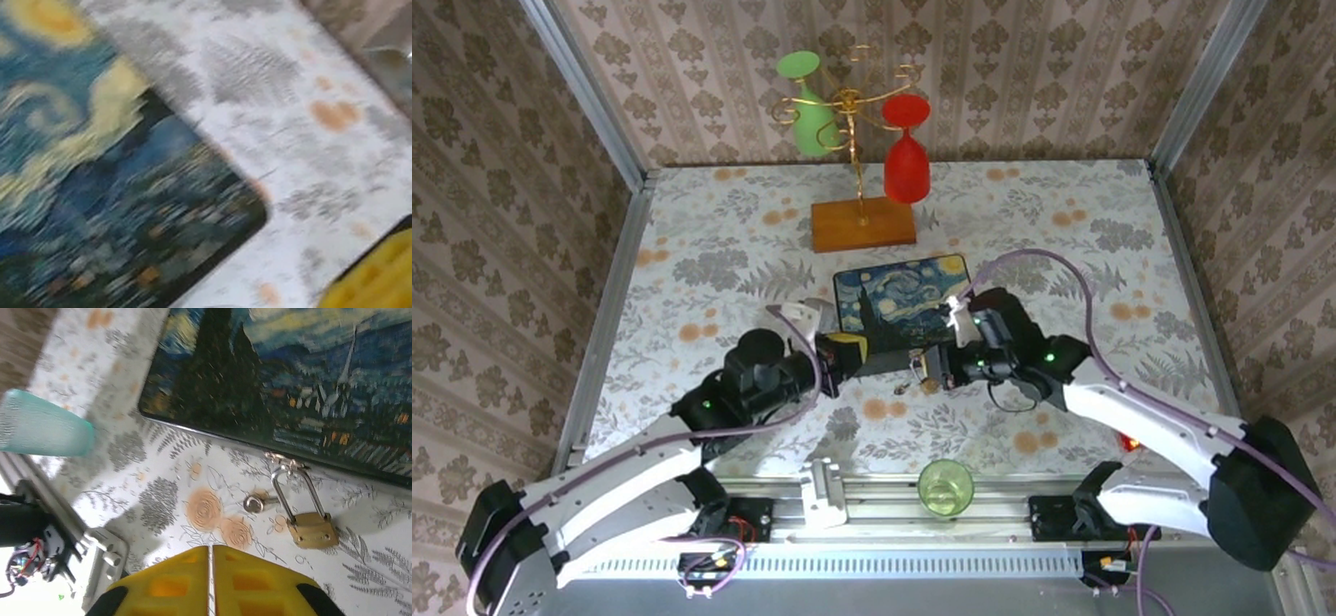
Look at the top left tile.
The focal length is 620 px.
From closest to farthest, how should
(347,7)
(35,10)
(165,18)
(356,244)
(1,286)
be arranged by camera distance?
(1,286) → (35,10) → (356,244) → (165,18) → (347,7)

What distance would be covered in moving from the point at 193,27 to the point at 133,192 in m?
0.34

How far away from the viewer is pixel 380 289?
0.19 metres

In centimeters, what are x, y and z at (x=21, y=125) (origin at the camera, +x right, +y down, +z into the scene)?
(-7.9, -1.2, 26.8)

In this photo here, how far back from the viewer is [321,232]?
476 mm

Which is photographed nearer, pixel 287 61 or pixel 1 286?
pixel 1 286

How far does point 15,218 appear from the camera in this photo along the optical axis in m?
0.23

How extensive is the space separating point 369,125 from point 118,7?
27.8 centimetres

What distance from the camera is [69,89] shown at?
0.30 m

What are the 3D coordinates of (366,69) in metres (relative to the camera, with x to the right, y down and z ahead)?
(0.194, -0.102, 0.769)

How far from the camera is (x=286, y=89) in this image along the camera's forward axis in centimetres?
59.9

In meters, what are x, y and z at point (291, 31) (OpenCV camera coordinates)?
(0.093, -0.134, 0.697)

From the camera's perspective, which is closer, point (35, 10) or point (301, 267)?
point (35, 10)

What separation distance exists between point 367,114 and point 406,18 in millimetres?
485

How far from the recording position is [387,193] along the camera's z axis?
567mm

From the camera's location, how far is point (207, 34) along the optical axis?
59.2 cm

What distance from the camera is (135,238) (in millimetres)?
258

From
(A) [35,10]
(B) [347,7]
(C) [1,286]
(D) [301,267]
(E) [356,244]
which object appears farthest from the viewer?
(B) [347,7]

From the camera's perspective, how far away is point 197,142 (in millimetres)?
323

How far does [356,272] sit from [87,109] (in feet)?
0.50

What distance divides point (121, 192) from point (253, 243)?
0.18 metres

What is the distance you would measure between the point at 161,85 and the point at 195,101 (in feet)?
0.10

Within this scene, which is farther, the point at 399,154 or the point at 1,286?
the point at 399,154
